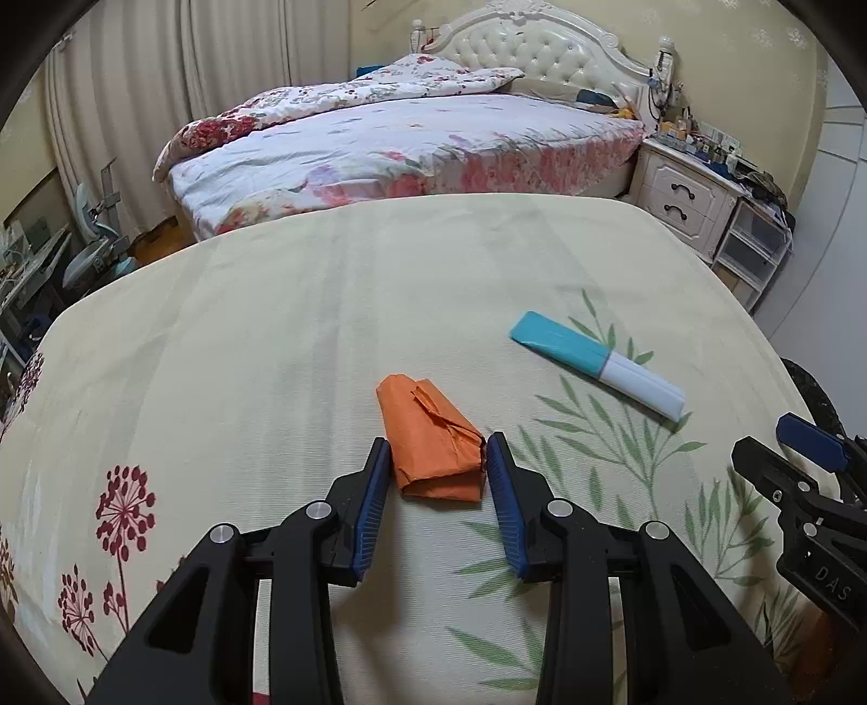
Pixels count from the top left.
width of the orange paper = 0.031 meters
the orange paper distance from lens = 0.113 meters
